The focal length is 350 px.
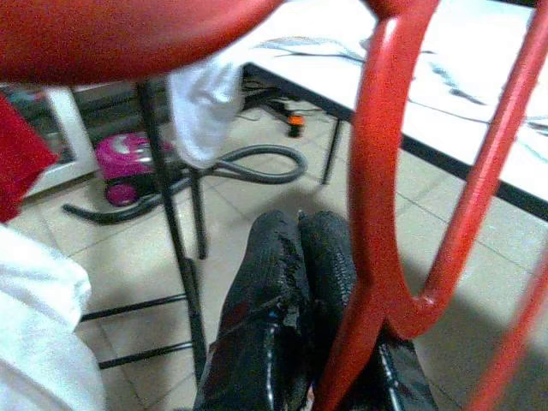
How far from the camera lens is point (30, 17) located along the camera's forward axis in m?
0.045

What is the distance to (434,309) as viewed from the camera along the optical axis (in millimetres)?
66

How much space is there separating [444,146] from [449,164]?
25 mm

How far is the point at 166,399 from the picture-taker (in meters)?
0.762

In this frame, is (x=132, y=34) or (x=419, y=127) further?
(x=419, y=127)

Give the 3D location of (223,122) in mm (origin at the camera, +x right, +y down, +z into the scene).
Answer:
(-81, -131, 551)

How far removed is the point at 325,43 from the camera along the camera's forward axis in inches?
18.13

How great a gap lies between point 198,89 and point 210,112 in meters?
0.039

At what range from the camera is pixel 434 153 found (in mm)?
279

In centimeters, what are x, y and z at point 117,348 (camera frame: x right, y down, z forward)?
(-37.6, 35.2, 82.7)

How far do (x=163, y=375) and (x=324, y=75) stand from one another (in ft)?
2.433

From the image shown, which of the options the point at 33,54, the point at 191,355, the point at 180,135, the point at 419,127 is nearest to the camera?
the point at 33,54

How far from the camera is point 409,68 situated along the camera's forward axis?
5.8cm

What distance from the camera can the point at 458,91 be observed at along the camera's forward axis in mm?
363

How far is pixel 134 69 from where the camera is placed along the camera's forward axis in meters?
0.050

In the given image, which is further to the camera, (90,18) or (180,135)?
(180,135)

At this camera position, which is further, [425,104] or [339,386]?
[425,104]

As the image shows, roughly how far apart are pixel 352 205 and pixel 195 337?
2.885 ft

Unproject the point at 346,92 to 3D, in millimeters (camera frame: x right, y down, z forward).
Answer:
(82, -123, 381)

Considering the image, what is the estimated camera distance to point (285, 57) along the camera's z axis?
44.8 cm

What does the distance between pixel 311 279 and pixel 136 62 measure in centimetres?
4.8

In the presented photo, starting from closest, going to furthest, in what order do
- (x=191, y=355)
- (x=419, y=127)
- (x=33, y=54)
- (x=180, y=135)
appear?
(x=33, y=54)
(x=419, y=127)
(x=180, y=135)
(x=191, y=355)

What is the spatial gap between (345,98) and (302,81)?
6.0cm
